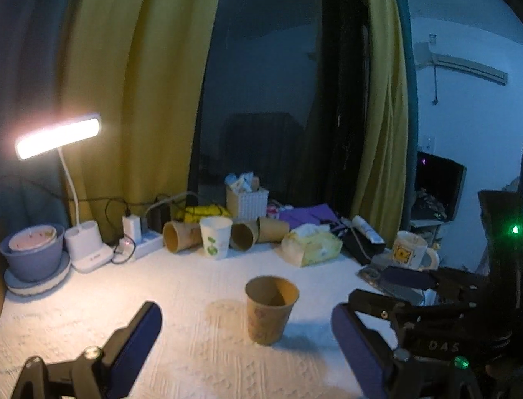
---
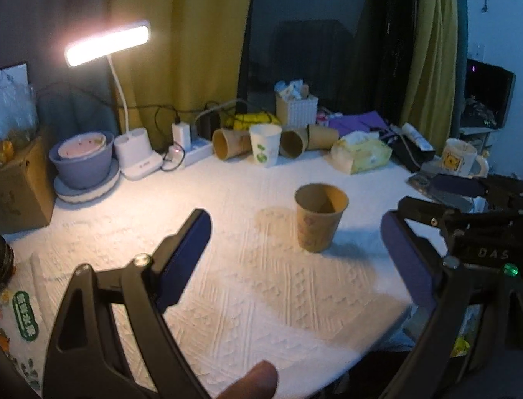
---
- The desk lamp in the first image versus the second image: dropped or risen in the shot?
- Dropped
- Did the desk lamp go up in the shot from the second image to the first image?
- No
